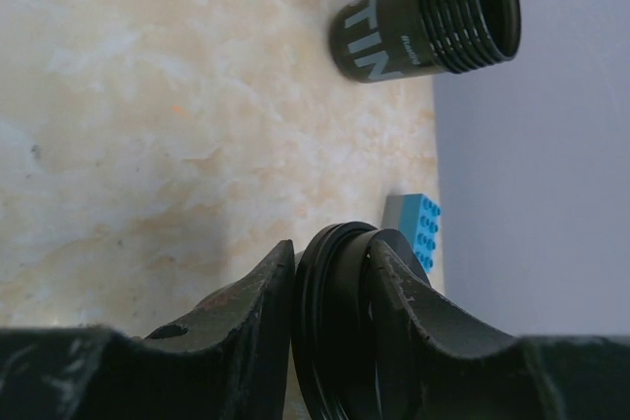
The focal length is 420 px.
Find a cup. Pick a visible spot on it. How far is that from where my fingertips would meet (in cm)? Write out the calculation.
Where the fingertips would meet: at (332, 247), depth: about 14.9 cm
Cup: at (433, 23), depth: about 27.3 cm
Ahead = object depth - fingertip depth = 27.3 - 14.9 = 12.4 cm
Right of the fingertips: about 6.2 cm
Down from the fingertips: about -12.8 cm
Straight-line distance = sqrt(ahead^2 + right^2 + down^2) = sqrt(12.4^2 + 6.2^2 + (-12.8)^2) = 18.9 cm
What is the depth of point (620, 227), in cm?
41.1
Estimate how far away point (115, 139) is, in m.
0.213
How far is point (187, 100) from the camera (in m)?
0.245
